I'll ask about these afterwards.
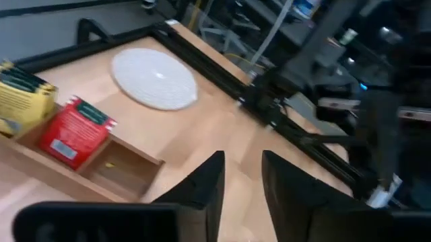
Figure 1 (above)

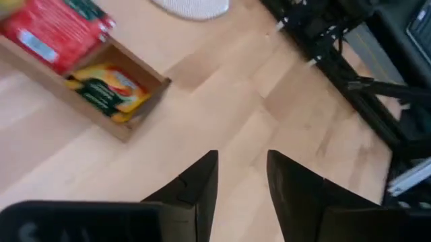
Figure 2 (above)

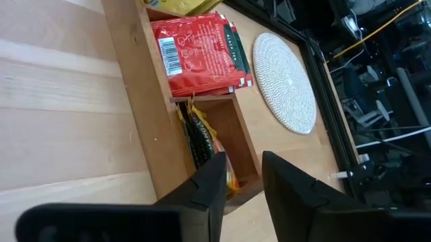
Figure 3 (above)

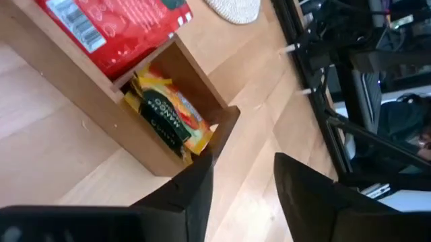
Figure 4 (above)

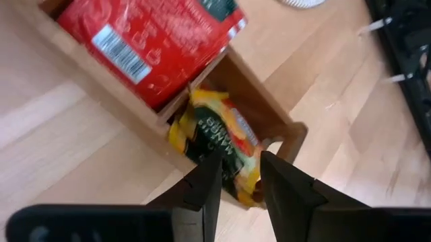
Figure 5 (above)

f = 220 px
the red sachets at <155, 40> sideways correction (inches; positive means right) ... -1.7
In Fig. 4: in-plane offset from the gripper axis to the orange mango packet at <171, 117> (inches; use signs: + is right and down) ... -1.6, -0.4
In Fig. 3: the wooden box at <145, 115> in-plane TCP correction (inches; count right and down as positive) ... -2.6, -0.1
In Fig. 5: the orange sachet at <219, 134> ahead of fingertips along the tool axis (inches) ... 0.9
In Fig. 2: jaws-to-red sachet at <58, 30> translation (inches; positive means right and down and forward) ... -6.6, -2.7, +5.3
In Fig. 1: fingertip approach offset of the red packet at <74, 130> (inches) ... 6.4
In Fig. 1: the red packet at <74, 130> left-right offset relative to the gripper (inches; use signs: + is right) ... -7.7
